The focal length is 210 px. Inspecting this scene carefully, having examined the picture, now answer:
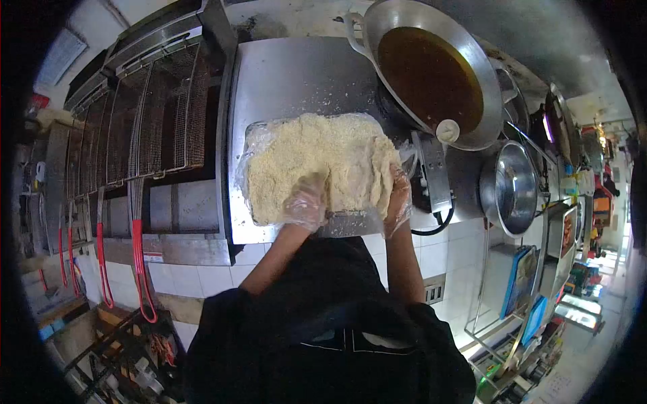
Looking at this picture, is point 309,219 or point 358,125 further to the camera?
point 358,125

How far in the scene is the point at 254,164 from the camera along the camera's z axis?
1.632ft

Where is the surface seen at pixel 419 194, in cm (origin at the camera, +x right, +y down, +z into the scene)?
(28.8, -2.2, 62.3)

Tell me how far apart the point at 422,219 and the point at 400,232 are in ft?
0.857

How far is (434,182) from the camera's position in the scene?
1.817 feet

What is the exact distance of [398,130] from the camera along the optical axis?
0.604 meters

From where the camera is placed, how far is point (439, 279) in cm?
153.8

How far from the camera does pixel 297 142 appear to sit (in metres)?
0.516

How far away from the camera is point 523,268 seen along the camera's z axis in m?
1.152

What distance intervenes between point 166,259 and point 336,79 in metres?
0.780

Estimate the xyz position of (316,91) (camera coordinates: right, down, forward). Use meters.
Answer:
(-0.039, -0.336, 0.568)

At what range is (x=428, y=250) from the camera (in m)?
1.515

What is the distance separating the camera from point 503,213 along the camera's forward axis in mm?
675

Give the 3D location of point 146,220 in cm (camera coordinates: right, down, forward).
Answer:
(-60.5, 6.1, 48.4)

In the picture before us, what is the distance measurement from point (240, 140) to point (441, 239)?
158.1 cm

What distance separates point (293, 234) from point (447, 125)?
38.1cm

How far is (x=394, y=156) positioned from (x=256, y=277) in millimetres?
368

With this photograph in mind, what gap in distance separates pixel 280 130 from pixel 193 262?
1.473 feet

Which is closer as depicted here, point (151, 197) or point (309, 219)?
point (309, 219)

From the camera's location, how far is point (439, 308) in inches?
59.85
